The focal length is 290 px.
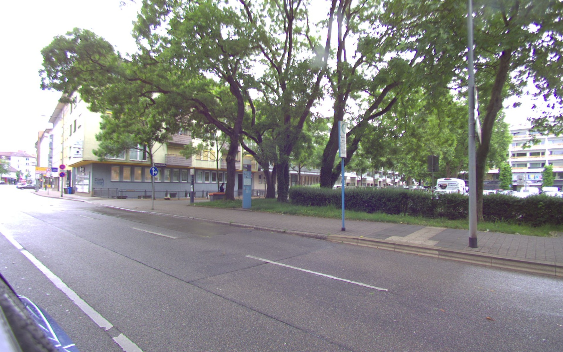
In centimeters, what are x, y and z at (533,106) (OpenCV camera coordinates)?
(1126, -292, 1283)

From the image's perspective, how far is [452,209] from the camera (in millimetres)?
12232

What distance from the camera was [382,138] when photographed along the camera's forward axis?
65.4 ft

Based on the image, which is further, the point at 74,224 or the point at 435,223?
the point at 74,224

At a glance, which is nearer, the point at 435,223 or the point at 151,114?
the point at 435,223

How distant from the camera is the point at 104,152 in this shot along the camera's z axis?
27.5 m

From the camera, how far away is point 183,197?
33.0 metres

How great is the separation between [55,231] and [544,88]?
60.7ft

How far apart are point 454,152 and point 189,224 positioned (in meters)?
51.5

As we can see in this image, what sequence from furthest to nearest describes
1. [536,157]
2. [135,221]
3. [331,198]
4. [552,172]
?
[536,157] → [552,172] → [331,198] → [135,221]

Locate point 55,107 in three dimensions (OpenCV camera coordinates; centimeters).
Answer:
(-4181, -1237, 5512)

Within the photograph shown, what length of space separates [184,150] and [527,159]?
89.3 metres

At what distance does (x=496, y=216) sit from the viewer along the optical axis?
443 inches

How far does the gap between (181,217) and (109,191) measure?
24.1 metres

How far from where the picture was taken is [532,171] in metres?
78.2

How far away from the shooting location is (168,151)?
38407mm

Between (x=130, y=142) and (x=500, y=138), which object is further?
(x=500, y=138)

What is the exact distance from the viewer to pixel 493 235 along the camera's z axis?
26.6 ft

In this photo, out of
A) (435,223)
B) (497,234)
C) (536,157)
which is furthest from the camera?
(536,157)

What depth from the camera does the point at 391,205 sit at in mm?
13594

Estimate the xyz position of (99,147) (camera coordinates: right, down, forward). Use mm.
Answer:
(-16574, -2539, 27320)

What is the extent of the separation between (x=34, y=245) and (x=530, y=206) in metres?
15.4

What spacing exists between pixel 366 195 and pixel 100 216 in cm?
1296
